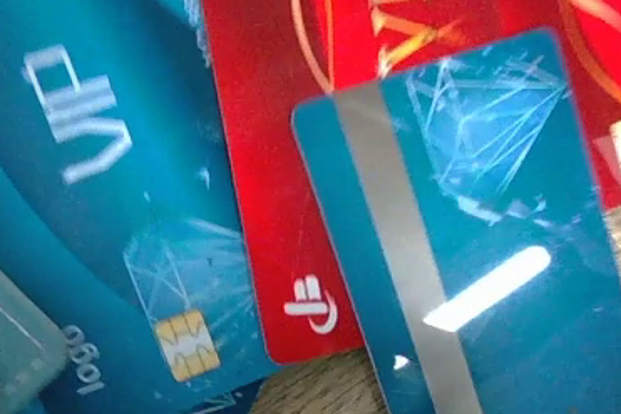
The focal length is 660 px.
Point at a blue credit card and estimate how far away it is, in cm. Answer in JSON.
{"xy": [451, 175], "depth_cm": 12.2}
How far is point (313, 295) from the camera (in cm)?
11.9
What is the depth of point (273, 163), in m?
0.116
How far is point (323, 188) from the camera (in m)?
0.118
